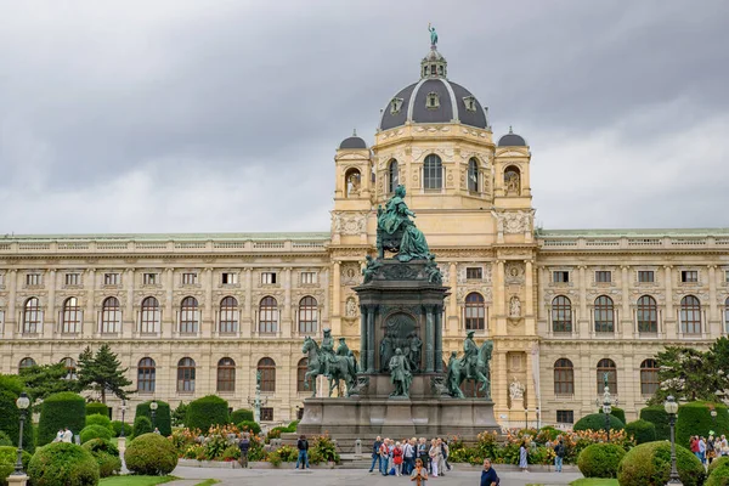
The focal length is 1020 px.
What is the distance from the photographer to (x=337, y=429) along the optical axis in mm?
41719

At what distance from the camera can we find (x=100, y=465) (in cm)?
3388

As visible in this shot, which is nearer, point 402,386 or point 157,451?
point 157,451

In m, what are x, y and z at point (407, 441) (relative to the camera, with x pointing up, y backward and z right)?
(-7.12, -36.69, 1.55)

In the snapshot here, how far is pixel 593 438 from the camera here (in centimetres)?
4184

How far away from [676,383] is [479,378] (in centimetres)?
3214

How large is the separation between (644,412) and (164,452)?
3296 centimetres

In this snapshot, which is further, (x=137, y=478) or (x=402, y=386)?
(x=402, y=386)

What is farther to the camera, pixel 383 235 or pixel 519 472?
pixel 383 235

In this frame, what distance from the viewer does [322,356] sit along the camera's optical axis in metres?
43.5

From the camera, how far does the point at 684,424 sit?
48.3 metres

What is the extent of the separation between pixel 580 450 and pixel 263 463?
40.9 feet

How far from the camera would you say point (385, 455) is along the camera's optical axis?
116 ft

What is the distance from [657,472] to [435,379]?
606 inches

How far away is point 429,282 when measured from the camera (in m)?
43.0

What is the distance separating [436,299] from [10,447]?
19012 millimetres

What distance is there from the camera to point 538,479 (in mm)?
34781

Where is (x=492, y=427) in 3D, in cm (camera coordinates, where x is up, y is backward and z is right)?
(-745, -4144, 519)

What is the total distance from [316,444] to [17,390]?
1222 cm

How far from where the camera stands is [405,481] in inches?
1293

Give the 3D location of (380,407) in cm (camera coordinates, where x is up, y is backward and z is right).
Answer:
(-669, -4159, 67)
